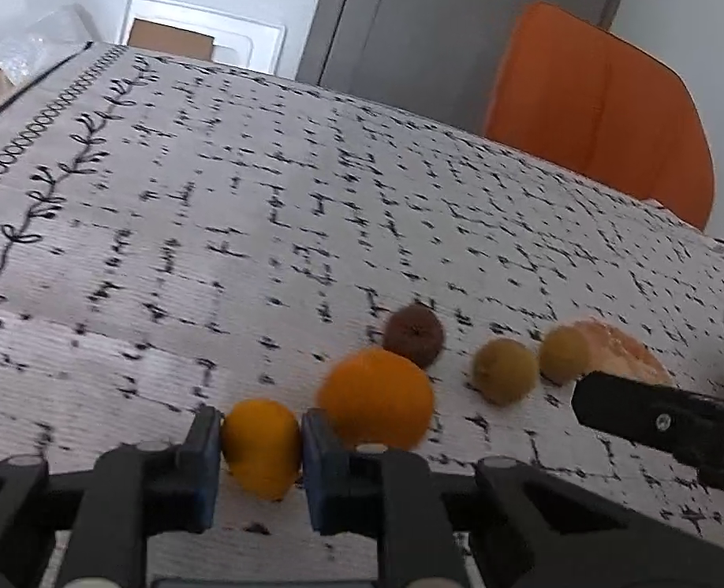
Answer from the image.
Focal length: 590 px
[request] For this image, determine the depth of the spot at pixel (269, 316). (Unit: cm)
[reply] 22.9
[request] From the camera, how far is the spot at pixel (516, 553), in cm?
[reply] 7.6
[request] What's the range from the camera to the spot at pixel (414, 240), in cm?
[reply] 31.8
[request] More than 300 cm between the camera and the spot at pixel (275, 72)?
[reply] No.
